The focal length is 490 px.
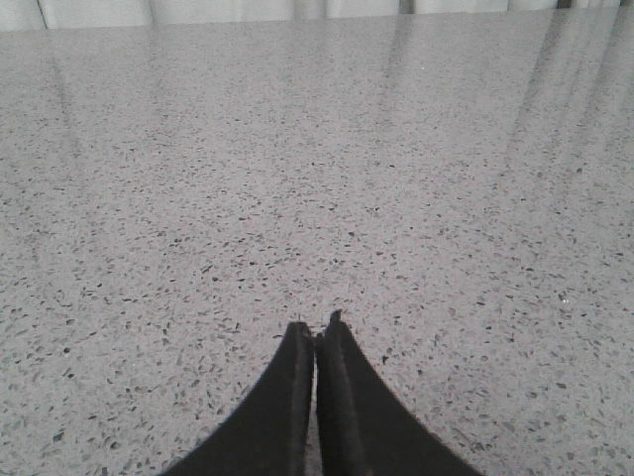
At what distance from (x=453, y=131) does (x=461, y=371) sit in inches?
7.81

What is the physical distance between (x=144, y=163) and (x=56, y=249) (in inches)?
3.18

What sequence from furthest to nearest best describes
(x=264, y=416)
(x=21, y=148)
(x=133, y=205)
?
(x=21, y=148)
(x=133, y=205)
(x=264, y=416)

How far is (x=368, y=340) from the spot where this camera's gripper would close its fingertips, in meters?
0.060

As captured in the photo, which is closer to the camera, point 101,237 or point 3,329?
point 3,329

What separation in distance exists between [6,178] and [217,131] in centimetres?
11.9

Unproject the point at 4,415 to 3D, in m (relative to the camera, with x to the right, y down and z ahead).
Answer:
(-0.093, 0.059, 0.147)

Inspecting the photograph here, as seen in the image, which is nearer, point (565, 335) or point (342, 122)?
point (565, 335)

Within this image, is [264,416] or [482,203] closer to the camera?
[264,416]

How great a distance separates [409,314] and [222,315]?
7.0cm

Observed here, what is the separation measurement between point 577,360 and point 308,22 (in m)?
0.490

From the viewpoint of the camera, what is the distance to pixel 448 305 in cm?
18.7

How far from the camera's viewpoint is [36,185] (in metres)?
0.253

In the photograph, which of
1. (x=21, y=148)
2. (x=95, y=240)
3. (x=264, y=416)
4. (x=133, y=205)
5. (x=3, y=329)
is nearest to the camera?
(x=264, y=416)

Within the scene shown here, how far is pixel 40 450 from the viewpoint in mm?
138

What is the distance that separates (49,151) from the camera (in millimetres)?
286

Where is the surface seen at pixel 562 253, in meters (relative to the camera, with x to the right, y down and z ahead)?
(0.108, 0.015, 0.217)

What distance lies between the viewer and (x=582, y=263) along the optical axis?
211 mm

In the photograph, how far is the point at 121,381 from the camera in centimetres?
15.7

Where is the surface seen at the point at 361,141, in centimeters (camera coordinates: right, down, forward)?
(2.7, -4.8, 30.7)

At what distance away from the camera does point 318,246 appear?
0.215 meters

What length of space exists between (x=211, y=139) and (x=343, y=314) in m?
0.167

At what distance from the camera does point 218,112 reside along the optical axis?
1.120 feet

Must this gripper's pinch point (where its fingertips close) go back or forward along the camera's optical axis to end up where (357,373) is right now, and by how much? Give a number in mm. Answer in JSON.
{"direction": "back", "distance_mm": 28}

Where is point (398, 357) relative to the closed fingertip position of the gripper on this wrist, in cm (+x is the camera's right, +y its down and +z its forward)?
(2.8, 1.4, 5.0)

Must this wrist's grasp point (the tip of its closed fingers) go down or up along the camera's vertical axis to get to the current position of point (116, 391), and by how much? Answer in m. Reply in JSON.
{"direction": "down", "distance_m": 0.021}

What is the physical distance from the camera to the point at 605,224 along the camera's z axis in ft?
0.775
